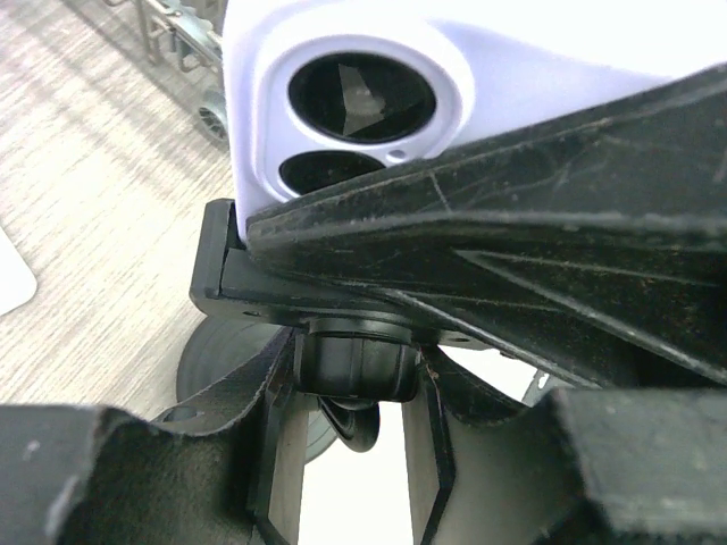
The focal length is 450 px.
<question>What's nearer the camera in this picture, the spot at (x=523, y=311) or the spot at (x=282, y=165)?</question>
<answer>spot at (x=282, y=165)</answer>
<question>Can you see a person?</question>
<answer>No</answer>
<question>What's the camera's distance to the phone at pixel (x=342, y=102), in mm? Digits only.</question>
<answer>51</answer>
